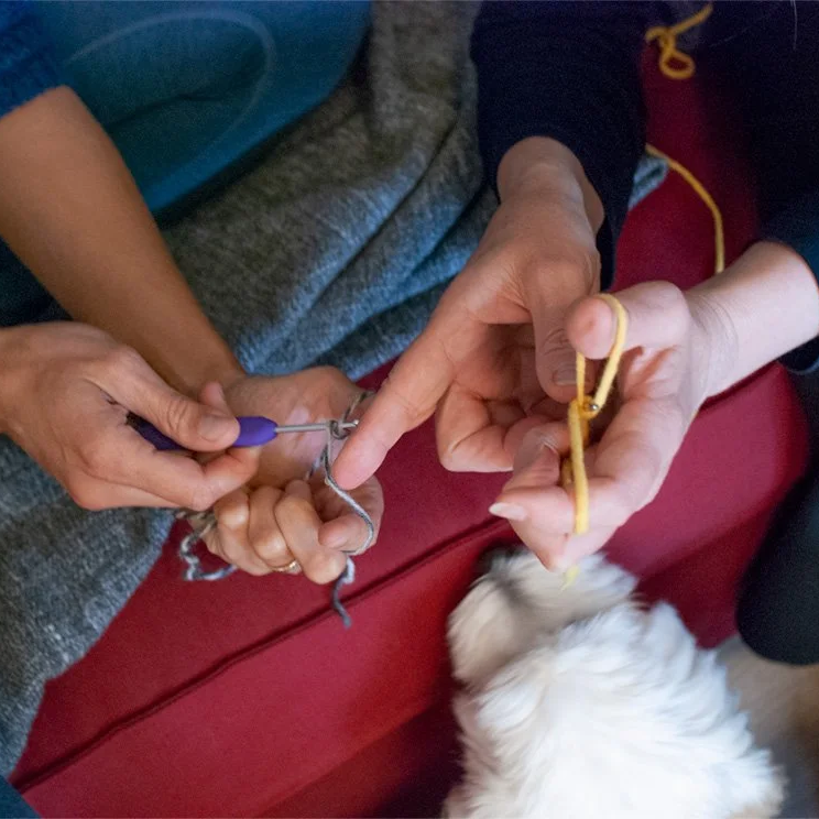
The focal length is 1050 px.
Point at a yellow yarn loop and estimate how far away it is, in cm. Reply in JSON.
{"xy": [590, 411], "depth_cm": 40.4}
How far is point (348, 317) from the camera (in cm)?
60.3
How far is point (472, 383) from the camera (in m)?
0.475
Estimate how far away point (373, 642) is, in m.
0.594
